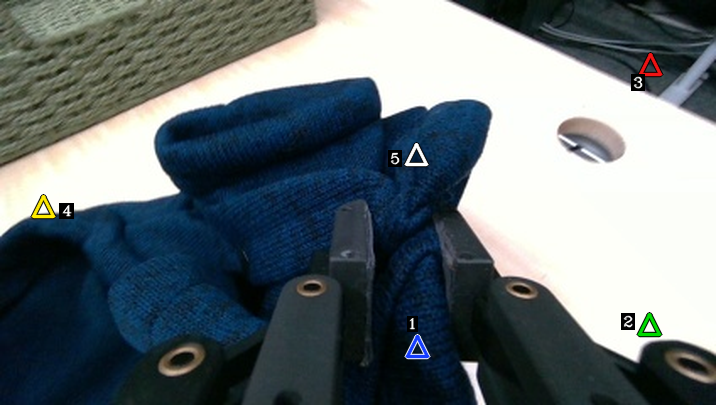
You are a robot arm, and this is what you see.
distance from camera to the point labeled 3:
62.0 in
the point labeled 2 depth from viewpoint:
8.1 in
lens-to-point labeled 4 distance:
10.6 in
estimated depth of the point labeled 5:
4.4 in
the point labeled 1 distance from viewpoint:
3.2 in
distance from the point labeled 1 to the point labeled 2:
7.8 in
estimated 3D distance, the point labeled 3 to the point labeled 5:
79.4 in
